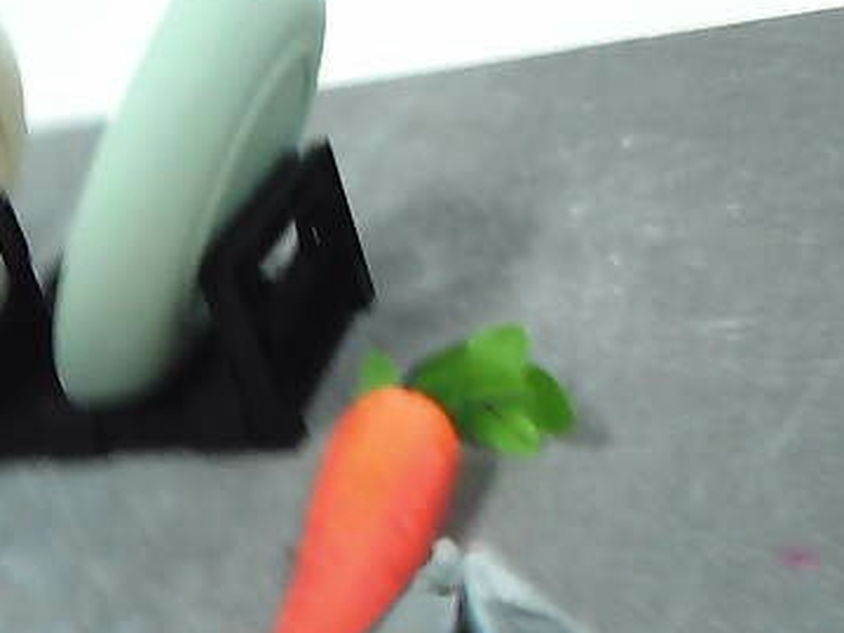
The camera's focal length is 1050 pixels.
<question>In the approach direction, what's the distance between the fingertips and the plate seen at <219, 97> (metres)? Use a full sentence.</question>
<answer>The axial distance from the jaws to the plate seen at <219, 97> is 0.227 metres.</answer>
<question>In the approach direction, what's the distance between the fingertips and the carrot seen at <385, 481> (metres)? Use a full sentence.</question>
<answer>The axial distance from the jaws to the carrot seen at <385, 481> is 0.170 metres.</answer>
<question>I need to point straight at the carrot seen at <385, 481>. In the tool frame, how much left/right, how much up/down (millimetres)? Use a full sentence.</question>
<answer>To line the gripper up with the carrot seen at <385, 481> in its own frame, it should move 23 millimetres left and 73 millimetres down.</answer>
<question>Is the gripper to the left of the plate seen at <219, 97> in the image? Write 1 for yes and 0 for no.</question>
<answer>0</answer>
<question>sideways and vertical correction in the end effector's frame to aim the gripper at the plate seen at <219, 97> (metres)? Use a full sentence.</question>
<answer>Aligning the claw with the plate seen at <219, 97> in the tool frame takes 0.076 metres left and 0.033 metres up.</answer>
